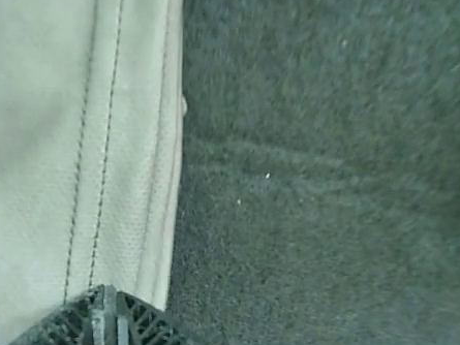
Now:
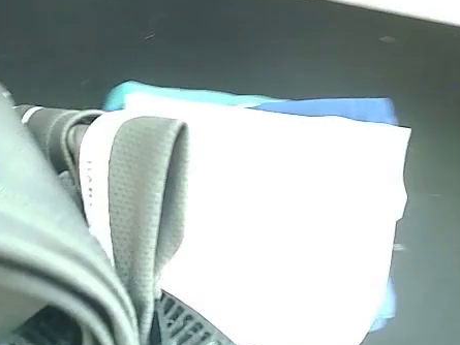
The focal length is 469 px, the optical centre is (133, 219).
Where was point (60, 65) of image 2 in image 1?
out of view
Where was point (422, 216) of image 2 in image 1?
out of view
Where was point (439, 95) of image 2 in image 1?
out of view
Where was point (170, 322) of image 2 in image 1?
moved
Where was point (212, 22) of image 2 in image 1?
out of view
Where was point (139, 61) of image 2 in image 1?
out of view
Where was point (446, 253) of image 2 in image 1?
out of view
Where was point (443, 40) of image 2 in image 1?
out of view
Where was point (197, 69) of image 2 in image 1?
out of view
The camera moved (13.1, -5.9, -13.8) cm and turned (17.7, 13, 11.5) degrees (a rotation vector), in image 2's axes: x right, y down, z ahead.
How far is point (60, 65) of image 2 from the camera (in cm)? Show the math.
In image 1: out of view, so can't triangulate
Depth by eye ≈ 33.4 cm
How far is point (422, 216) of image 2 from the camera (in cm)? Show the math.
In image 1: out of view, so can't triangulate
Depth by eye ≈ 35.3 cm
